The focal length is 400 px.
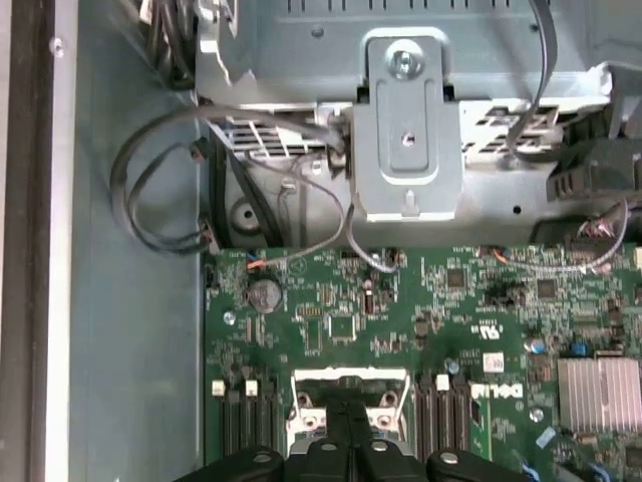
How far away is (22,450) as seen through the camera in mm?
106

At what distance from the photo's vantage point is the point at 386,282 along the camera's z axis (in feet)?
0.839

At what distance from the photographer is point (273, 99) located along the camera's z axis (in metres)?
0.183

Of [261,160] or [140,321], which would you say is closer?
[140,321]

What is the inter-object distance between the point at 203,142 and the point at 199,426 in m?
0.173

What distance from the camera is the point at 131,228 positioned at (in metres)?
0.158

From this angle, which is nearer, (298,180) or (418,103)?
(418,103)

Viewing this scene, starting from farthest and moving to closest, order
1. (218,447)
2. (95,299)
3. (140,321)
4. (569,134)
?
(218,447)
(569,134)
(140,321)
(95,299)

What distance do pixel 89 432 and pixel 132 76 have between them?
0.144 m

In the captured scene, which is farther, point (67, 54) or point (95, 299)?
point (95, 299)

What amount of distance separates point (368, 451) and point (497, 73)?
0.166 m

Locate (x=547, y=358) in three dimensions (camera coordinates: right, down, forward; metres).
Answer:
(0.144, 0.072, 0.251)

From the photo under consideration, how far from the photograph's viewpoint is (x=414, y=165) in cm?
17.7

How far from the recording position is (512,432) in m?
0.249

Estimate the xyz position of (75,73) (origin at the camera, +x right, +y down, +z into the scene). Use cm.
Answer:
(-7.3, -5.1, 11.7)

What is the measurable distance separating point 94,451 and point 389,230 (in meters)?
0.202

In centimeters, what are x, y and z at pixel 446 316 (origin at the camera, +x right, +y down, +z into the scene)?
(8.0, 4.5, 25.4)

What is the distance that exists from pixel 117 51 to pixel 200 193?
0.105 metres

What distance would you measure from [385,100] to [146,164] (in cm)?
10.9

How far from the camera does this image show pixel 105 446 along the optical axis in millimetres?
145

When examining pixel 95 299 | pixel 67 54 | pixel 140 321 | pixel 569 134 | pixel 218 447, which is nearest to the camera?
pixel 67 54

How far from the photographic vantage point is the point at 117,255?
0.159m

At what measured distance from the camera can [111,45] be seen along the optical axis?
0.158m
